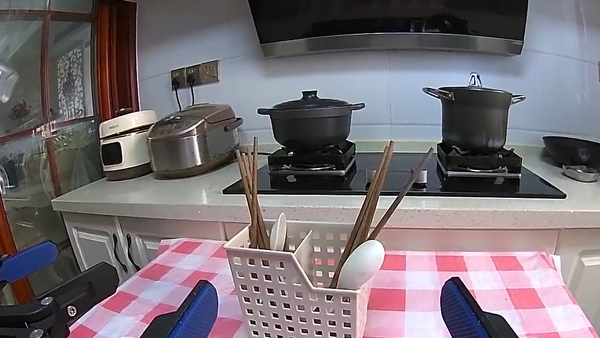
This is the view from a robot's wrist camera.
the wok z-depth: 0.767 meters.
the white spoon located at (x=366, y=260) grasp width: 0.030 meters.
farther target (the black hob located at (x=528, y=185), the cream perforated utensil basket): The black hob.
